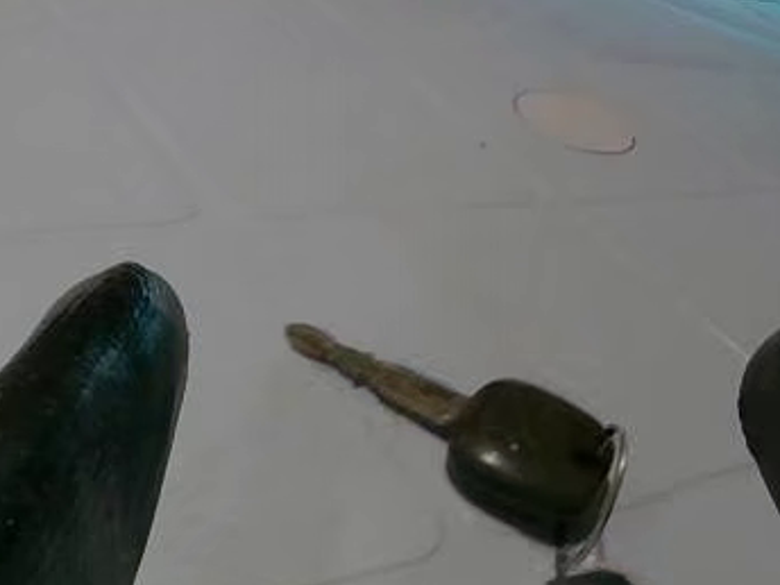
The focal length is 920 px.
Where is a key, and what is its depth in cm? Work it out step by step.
Pixel: (531, 459)
Opposite edges: (292, 325), (606, 501)
Apparent size = √((606 − 292)² + (501 − 325)²) = 360 px
Actual size ≈ 7.6 cm
Distance from the camera = focal length × actual size / apparent size = 920 × 7.6 / 360 = 19.4 cm
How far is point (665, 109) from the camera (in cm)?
37.6
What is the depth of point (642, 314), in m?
0.25
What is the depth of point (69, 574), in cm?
6.9
